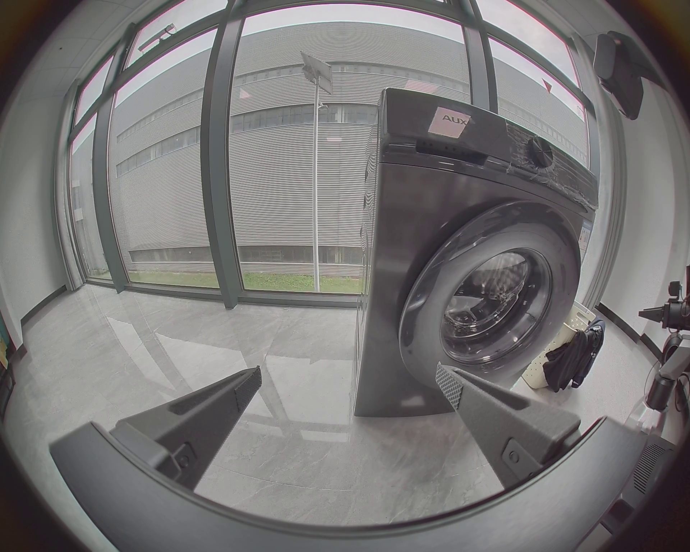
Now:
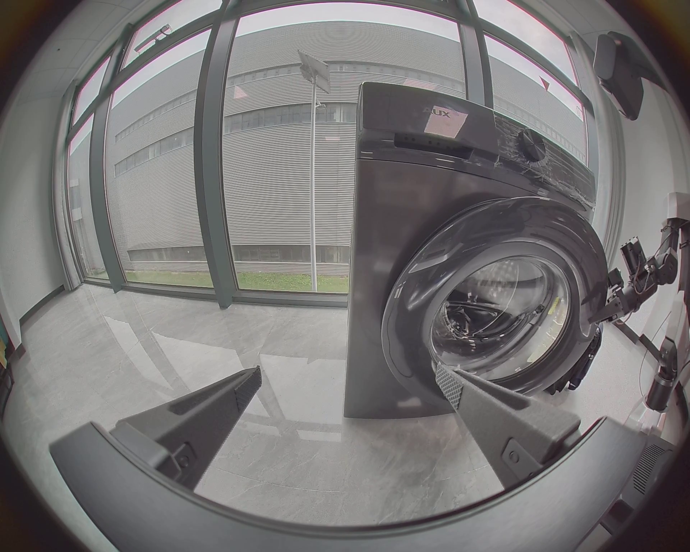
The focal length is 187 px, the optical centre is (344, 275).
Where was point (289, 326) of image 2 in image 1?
[295, 327]
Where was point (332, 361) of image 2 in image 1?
[340, 361]
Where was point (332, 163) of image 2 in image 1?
[335, 162]
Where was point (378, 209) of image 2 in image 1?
[397, 212]
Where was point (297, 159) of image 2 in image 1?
[299, 158]
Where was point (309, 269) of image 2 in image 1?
[311, 270]
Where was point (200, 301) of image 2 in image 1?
[205, 301]
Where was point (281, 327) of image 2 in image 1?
[288, 327]
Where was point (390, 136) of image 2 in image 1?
[412, 142]
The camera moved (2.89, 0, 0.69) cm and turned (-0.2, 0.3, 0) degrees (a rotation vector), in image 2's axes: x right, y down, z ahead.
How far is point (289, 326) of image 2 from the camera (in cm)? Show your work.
Same point in image 1: (295, 327)
Lens distortion: small
With the camera's turn undone = (295, 327) rotated by (0.2, -0.3, 0) degrees = (294, 326)
Parallax in x = 294 − 289 = 5 px, too small to triangulate
Estimated depth ≈ 96.3 cm
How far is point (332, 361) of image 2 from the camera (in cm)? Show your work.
Same point in image 1: (340, 361)
Lens distortion: small
With the camera's turn undone = (340, 361) rotated by (0.2, -0.3, 0) degrees = (339, 360)
Parallax in x = 339 − 332 = 7 px, too small to triangulate
Estimated depth ≈ 76.5 cm
